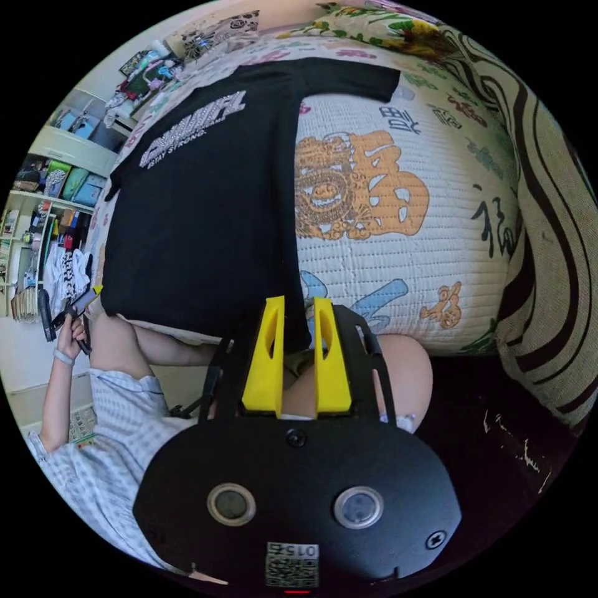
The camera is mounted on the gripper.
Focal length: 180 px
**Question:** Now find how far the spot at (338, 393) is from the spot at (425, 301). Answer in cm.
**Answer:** 16

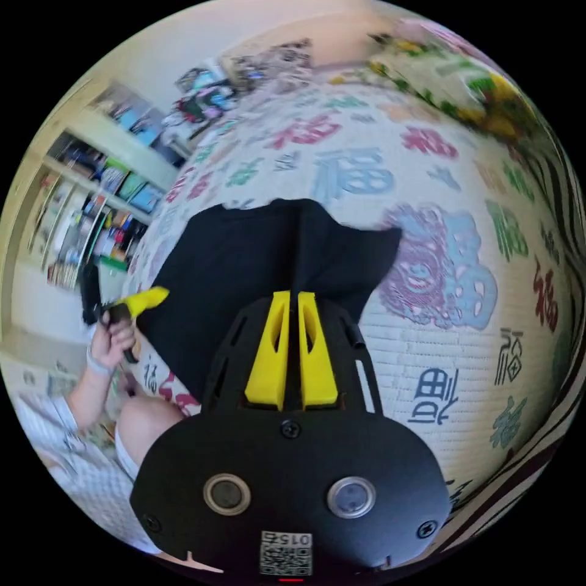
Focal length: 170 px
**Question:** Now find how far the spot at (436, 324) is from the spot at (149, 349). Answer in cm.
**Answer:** 63

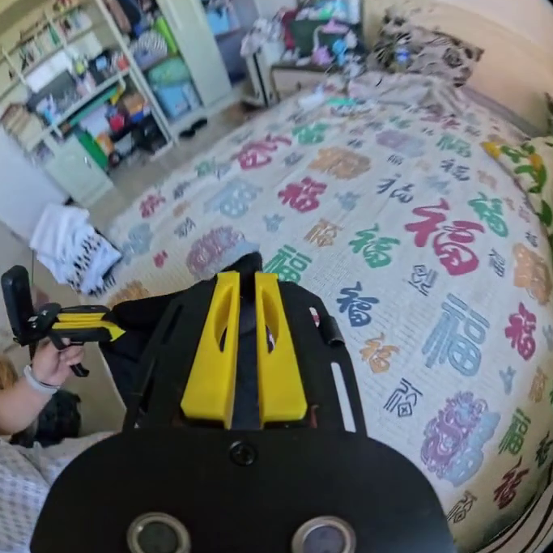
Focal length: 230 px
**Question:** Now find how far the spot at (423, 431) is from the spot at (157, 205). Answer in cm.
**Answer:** 97

